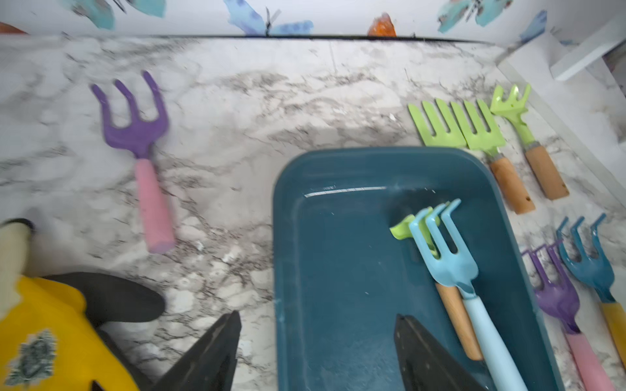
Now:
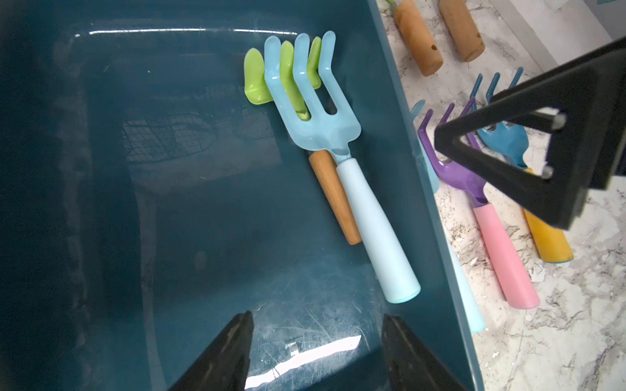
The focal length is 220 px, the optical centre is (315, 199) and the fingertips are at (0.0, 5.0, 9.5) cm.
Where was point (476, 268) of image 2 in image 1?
[570, 389]
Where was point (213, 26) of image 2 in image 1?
[372, 185]
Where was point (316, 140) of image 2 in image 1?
[448, 276]
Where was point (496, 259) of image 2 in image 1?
[590, 386]
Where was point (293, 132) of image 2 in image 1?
[431, 268]
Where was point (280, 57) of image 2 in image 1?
[421, 215]
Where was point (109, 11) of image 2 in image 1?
[321, 185]
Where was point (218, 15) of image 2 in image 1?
[377, 181]
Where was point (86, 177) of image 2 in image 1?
[301, 286]
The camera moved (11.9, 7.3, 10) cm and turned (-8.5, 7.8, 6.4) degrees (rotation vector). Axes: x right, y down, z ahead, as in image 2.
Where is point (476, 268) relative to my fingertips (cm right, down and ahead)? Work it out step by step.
Same point in image 1: (570, 389)
Lens distortion: small, but non-square pixels can throw off triangulation
Depth by eye ≈ 23.2 cm
Right of the camera ≈ 17.0 cm
Down from the camera ≈ 6.8 cm
From the fingertips = (right, down, depth) - fingertips = (17.0, 6.8, 23.2) - (0.0, 5.0, 9.5) = (17.0, 1.8, 13.7) cm
Between the fingers? no
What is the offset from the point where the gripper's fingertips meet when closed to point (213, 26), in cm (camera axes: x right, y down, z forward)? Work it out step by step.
Same point in image 1: (372, 185)
Lens distortion: small
Without the rotation = (372, 185) rotated by (8.5, -7.8, -6.4) degrees = (338, 148)
Shift in x = 338 - 213 = 125 px
Pixels from centre = 338 - 315 = 23 px
Depth = (focal length · move right - pixels from centre · move ahead) / shift = (220 · 11.9 - 23 · 10) / 125 = (2618 - 230) / 125 = 2388 / 125 = 19.1 cm
Right of the camera ≈ -8.9 cm
Down from the camera ≈ -14.1 cm
From the fingertips = (right, down, depth) - fingertips = (-8.9, -14.1, 19.1) - (0.0, 5.0, 9.5) = (-8.9, -19.1, 9.6) cm
Between the fingers? no
